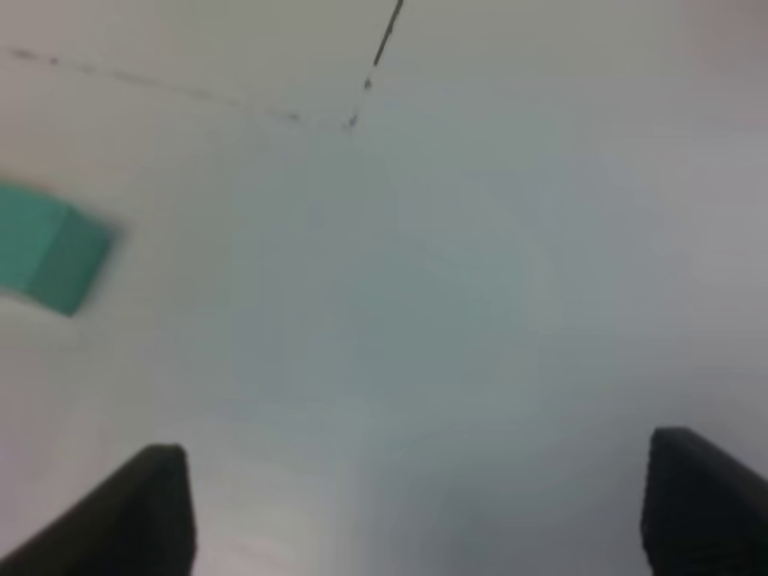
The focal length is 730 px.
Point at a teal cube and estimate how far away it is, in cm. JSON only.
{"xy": [52, 251], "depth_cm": 28.8}
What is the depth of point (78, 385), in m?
0.29
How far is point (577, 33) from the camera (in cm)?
34.9
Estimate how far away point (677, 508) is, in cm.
10.7
